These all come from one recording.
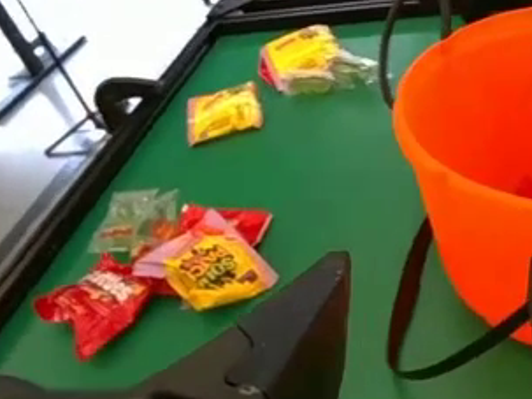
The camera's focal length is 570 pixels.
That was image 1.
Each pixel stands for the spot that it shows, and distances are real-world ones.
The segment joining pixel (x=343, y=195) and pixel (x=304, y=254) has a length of six centimetres.
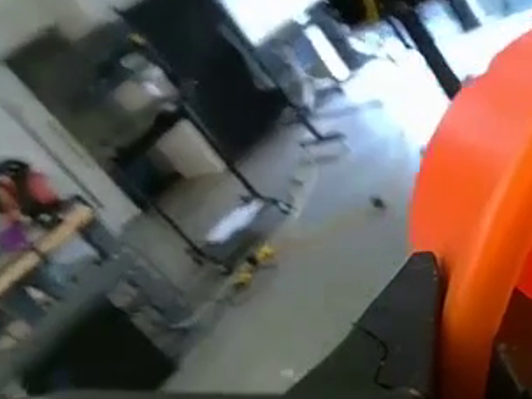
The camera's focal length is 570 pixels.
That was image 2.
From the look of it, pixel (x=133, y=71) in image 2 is three hundred thirty-two centimetres from the camera.
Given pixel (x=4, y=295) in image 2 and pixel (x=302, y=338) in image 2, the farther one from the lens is pixel (x=4, y=295) in image 2.
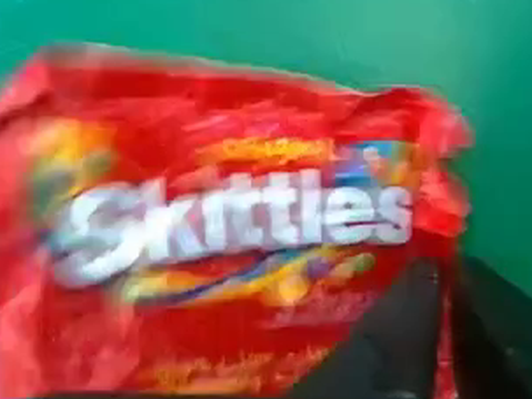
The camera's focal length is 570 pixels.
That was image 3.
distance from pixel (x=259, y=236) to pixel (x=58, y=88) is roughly five centimetres
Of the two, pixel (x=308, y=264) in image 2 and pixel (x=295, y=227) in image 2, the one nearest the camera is pixel (x=308, y=264) in image 2.
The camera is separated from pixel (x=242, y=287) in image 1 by forty centimetres.
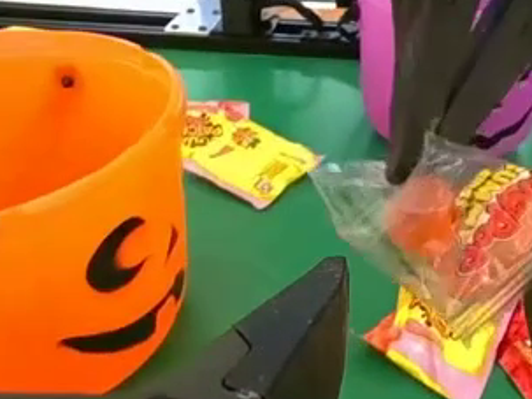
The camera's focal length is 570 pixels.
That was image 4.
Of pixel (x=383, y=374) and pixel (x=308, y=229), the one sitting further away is pixel (x=308, y=229).
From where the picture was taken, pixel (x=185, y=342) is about thirty-two centimetres away.
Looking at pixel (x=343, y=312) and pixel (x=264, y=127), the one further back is pixel (x=264, y=127).
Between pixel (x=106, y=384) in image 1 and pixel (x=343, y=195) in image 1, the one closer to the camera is pixel (x=106, y=384) in image 1.
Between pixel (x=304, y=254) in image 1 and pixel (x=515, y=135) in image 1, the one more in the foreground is pixel (x=515, y=135) in image 1.
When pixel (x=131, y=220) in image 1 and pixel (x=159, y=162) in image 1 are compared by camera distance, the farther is pixel (x=159, y=162) in image 1.
